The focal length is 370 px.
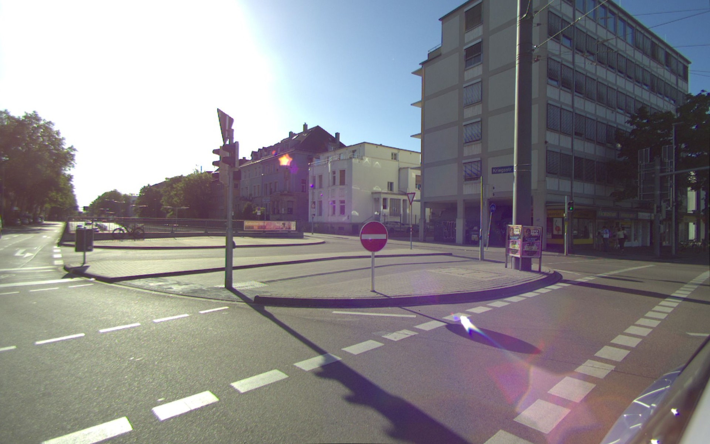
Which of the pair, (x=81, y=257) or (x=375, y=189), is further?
(x=375, y=189)

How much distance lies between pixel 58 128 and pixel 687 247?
307 ft

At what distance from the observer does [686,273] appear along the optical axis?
11.9m

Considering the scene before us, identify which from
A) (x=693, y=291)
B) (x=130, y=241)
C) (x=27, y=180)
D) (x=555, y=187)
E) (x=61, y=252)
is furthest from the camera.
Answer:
(x=27, y=180)

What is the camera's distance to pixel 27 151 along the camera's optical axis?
6012 centimetres

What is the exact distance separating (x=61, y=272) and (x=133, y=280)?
3.31m

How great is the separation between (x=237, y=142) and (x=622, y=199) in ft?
94.8

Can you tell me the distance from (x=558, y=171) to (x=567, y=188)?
1488mm

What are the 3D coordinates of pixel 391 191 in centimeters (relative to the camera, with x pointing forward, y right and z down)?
(4685, 525, -321)

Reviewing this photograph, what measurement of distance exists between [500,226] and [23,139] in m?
76.0

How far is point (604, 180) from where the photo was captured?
29268 mm

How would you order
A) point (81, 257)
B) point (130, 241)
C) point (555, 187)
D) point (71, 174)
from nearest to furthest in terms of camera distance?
point (81, 257), point (130, 241), point (555, 187), point (71, 174)

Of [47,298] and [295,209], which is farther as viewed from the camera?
[295,209]

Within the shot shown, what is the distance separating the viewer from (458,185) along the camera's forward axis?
31.1m

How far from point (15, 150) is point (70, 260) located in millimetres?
63431

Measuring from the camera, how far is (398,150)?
165 ft

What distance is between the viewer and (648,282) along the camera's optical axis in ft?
31.0

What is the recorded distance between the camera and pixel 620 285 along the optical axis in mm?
8663

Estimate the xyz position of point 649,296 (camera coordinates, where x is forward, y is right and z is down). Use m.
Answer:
(7.37, 6.02, 1.52)

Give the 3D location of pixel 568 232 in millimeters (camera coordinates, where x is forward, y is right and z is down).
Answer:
(22222, 13192, 890)

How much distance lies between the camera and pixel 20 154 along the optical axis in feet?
196

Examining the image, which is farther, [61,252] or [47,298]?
[61,252]

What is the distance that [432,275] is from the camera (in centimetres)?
845
